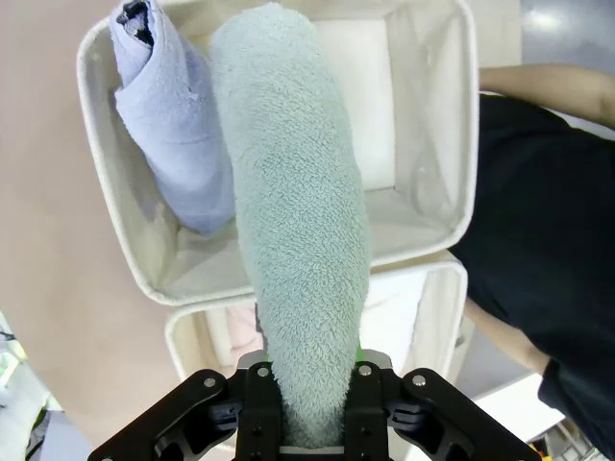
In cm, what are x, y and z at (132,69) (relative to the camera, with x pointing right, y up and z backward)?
(-9.0, 8.6, -14.9)

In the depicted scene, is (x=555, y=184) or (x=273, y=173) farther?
(x=555, y=184)

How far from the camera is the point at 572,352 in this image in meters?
0.30

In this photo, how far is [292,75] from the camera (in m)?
0.14

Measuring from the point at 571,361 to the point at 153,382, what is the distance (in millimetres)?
570

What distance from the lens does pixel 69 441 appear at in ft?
4.64

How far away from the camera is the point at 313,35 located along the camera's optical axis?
0.15 meters

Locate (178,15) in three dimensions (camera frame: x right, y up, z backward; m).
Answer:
(-0.090, 0.155, -0.197)

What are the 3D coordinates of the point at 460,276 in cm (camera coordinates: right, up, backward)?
(14.3, -3.6, -30.7)

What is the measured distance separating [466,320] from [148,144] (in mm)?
1421

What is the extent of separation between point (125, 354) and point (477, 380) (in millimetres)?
2209

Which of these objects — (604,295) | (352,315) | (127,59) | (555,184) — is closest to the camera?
(352,315)

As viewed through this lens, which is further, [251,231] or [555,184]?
[555,184]

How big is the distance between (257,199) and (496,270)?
38.1 centimetres

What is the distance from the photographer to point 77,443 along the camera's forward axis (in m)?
1.45

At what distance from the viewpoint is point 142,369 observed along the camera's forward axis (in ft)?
1.49

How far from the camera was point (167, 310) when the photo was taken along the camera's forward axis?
0.42 m

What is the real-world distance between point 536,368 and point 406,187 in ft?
1.14

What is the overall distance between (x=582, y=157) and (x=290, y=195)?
0.37 metres

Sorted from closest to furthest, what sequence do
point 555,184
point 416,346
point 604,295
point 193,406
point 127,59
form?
point 193,406
point 127,59
point 604,295
point 555,184
point 416,346

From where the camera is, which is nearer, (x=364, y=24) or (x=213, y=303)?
(x=213, y=303)

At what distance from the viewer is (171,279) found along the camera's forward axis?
27.7 centimetres

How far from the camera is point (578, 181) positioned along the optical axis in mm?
300
